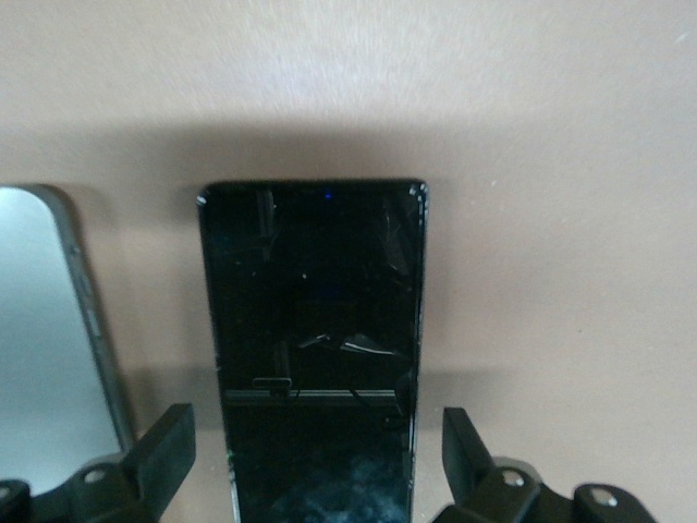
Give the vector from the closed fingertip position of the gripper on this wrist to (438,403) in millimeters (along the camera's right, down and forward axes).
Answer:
(45, -5, 1)

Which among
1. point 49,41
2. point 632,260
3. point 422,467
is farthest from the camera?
point 422,467

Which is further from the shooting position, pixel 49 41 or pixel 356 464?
pixel 356 464

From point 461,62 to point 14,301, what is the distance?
0.16 m

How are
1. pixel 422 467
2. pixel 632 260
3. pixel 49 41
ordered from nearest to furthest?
pixel 49 41 < pixel 632 260 < pixel 422 467

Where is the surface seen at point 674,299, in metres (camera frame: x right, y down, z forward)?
(0.120, 0.013, 0.154)

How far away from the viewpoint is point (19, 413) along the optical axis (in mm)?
150

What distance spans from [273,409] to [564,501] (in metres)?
0.09

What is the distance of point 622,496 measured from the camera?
9.5 cm

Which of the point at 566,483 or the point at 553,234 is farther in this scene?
the point at 566,483

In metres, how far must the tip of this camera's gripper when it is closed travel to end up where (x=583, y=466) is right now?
0.11

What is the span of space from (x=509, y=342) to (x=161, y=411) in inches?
5.34

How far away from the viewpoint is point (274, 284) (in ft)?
0.44

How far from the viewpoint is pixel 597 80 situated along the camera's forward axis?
0.13 m

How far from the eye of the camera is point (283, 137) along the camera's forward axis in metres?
0.13

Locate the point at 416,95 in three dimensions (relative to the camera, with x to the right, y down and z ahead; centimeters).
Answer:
(2.0, -5.2, 12.9)

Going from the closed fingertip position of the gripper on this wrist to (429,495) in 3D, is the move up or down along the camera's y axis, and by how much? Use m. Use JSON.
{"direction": "down", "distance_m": 0.040}

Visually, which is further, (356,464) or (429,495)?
(429,495)

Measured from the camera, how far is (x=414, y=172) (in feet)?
0.45

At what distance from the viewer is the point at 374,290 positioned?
0.444ft

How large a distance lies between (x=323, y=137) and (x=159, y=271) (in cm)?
7.2

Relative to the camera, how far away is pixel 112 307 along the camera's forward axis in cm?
14.8

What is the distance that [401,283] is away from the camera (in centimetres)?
13.5

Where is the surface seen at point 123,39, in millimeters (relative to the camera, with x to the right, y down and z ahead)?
(-66, -65, 122)

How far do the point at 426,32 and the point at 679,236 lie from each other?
0.11 metres

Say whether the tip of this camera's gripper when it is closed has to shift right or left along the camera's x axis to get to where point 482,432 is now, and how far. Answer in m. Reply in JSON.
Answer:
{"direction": "right", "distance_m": 0.064}

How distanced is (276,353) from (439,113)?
9.4cm
